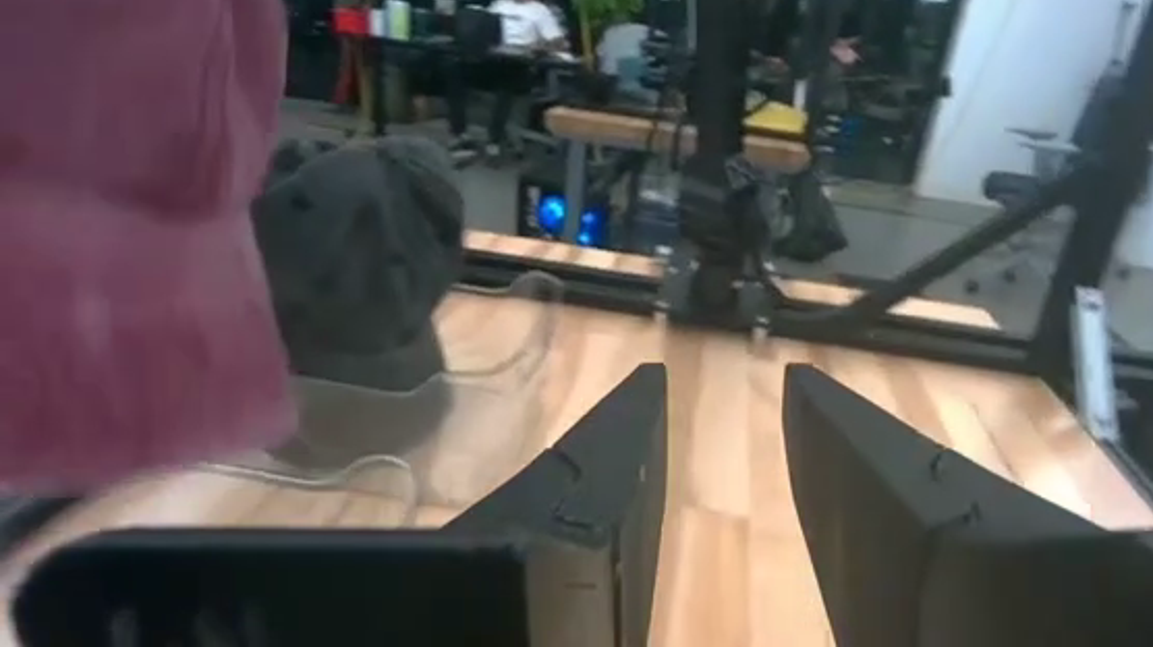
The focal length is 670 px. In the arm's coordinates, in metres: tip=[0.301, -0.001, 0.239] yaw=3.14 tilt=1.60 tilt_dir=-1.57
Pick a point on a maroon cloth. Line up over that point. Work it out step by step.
Maroon cloth: pixel (94, 121)
Spot straight below the gripper: below the picture
Gap right in the picture ≈ -0.175 m
Gap up in the picture ≈ 0.095 m
Picture right, in the arm's axes = (cos(yaw), sin(yaw)) = (cos(3.14), sin(3.14)) = (-1.000, 0.002)
Picture up, in the arm's axes = (-sin(yaw), cos(yaw)) = (-0.002, -1.000)
Move = gap right · picture right + gap up · picture up = -0.175 · (-1.000, 0.002) + 0.095 · (-0.002, -1.000) = (0.175, -0.095) m
Goal = tip + move = (0.301, -0.001) + (0.175, -0.095) = (0.476, -0.096) m
Length of the move = √(0.175² + (-0.095)²) = 0.199 m
Lined up already (within 0.02 m)? 0.199 ≥ 0.02, so no
